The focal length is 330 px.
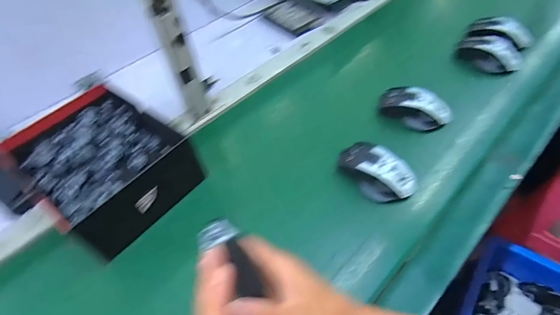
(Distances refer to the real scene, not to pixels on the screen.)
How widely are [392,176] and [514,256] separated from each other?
50.0 cm

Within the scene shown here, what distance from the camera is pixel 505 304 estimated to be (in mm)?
696

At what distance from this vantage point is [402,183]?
0.471m

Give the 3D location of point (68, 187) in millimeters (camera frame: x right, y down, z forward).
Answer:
(-316, 45, 498)

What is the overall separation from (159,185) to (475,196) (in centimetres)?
44.7

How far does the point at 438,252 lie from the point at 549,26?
49.62 inches

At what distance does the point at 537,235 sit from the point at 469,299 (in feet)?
1.560

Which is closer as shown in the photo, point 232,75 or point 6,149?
point 6,149

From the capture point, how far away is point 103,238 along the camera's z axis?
0.422m

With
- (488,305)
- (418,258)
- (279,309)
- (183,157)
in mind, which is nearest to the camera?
(279,309)

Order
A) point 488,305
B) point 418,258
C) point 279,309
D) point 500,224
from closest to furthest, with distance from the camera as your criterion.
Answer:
1. point 279,309
2. point 418,258
3. point 488,305
4. point 500,224

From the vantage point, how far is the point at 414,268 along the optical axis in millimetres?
439

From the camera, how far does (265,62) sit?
2.318 feet

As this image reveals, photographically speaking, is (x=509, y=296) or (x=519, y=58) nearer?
(x=519, y=58)

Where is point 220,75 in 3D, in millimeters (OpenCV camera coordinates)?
(-123, -167, 682)

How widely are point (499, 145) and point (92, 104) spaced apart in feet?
2.162

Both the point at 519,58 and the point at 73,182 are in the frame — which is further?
the point at 519,58

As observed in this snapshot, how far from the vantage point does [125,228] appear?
0.441 metres

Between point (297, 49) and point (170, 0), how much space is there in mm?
327

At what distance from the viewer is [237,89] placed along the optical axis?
0.657 metres

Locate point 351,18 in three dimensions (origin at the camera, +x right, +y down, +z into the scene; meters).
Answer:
(0.174, -0.339, 0.810)

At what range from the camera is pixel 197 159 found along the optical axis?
50.8 centimetres

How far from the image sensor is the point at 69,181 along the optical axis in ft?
1.657
